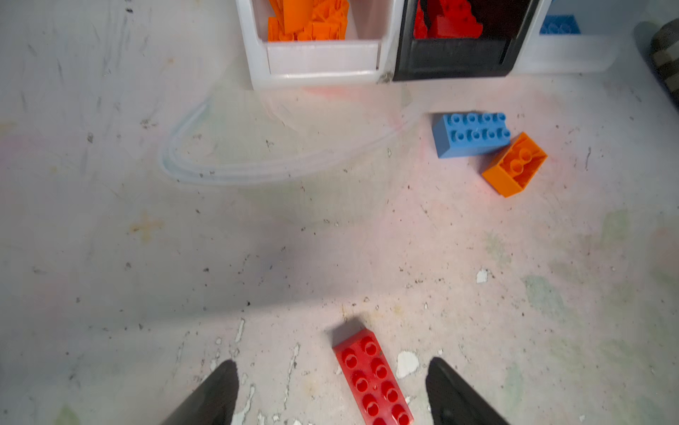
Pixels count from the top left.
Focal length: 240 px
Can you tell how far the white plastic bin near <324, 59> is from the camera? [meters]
0.190 m
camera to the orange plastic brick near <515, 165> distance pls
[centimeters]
22.3 cm
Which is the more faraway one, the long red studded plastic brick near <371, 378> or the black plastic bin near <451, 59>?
the black plastic bin
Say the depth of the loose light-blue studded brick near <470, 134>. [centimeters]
21.6 cm
